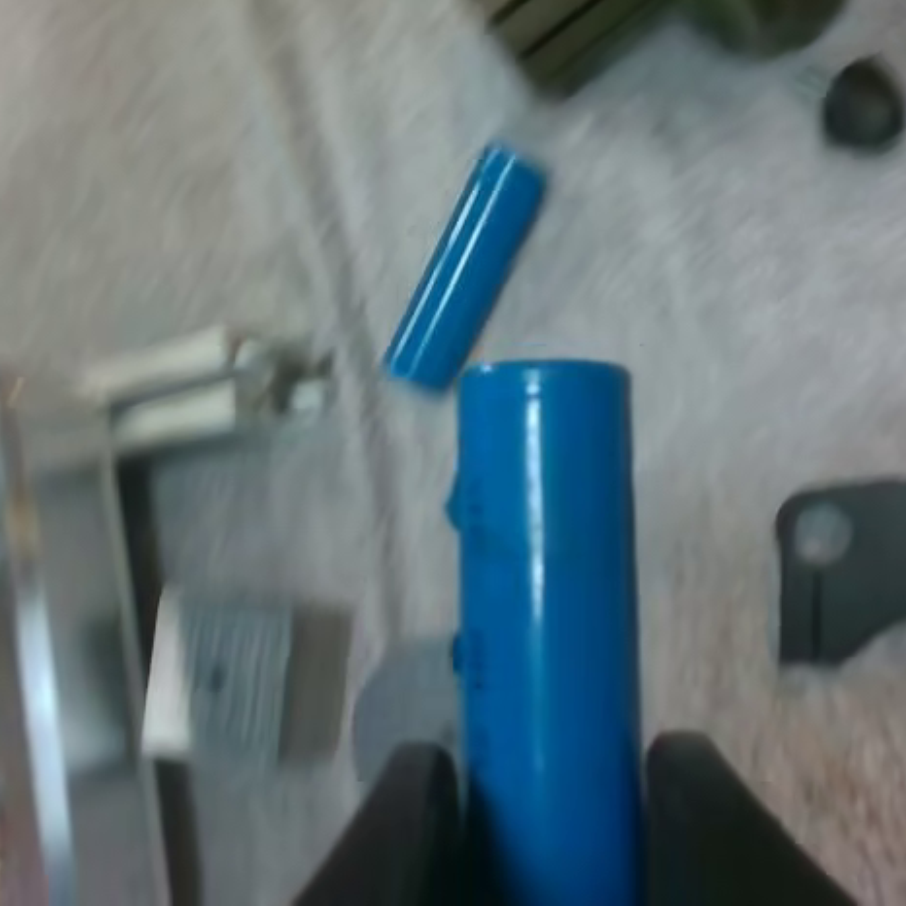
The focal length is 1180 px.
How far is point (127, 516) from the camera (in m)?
0.337
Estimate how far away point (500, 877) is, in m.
0.095
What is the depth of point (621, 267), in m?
0.291
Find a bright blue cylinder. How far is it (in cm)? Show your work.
Location: (543, 615)
Edges: (457, 636), (635, 631)
Size in pixels = sqrt((635 - 457)^2 + (636 - 631)^2) = 178 px
Physical size: about 1.5 cm
Depth = focal length * physical size / size in pixels = 1180 * 1.5 / 178 = 9.9 cm
